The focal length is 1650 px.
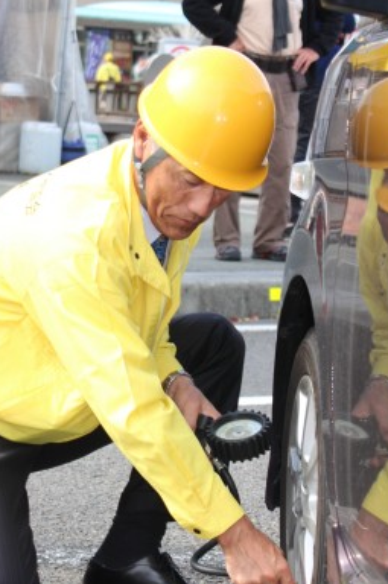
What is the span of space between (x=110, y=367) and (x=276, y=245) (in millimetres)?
6536

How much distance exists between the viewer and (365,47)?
3221 millimetres

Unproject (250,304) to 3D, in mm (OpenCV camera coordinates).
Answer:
(294, 68, 8604)

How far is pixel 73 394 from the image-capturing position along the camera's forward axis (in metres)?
3.55

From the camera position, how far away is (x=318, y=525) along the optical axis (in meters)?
3.30

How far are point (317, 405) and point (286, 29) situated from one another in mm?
6030

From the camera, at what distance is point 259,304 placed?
28.3 ft

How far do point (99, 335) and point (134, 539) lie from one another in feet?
2.85

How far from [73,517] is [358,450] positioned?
6.31 ft

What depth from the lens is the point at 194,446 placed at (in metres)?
3.25

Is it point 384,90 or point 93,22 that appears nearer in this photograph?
point 384,90

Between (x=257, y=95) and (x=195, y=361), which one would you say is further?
(x=195, y=361)

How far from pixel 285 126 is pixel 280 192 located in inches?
14.6

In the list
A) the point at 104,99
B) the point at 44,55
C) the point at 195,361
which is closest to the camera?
the point at 195,361

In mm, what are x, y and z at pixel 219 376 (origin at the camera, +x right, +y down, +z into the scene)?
(65, 212, 4141)

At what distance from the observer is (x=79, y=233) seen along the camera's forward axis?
10.9 ft

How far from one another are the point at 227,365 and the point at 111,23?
3283cm

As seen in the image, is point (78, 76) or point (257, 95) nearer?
point (257, 95)

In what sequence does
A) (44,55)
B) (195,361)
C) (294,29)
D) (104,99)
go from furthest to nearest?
(104,99) → (44,55) → (294,29) → (195,361)

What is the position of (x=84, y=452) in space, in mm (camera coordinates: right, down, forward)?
(-266, 389, 3985)

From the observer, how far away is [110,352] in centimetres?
326

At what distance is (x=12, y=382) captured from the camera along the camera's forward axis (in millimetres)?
3605

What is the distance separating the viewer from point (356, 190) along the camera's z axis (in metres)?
3.03
